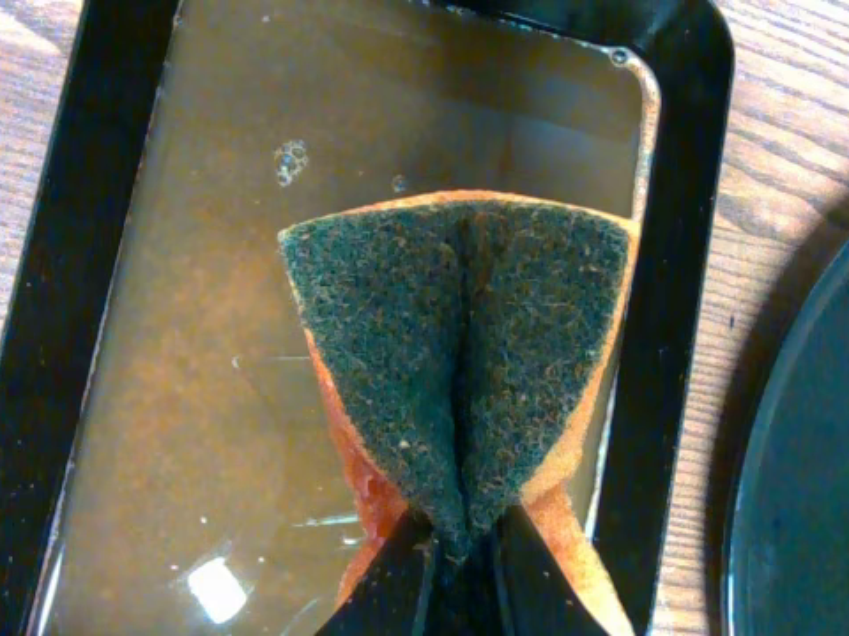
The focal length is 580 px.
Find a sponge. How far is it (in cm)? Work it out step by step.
Pixel: (460, 285)
Edges: (451, 557), (460, 191)
Span in pixels = √((460 − 451)² + (557 − 191)²) = 366 px
Physical span ≈ 5.6 cm
Depth = focal length × physical span ÷ span in pixels = 580 × 5.6 ÷ 366 = 8.9 cm
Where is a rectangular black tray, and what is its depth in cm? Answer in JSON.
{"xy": [673, 29], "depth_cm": 18.9}
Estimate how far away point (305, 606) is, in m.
0.187
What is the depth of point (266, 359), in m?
0.188
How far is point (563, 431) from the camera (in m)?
0.083
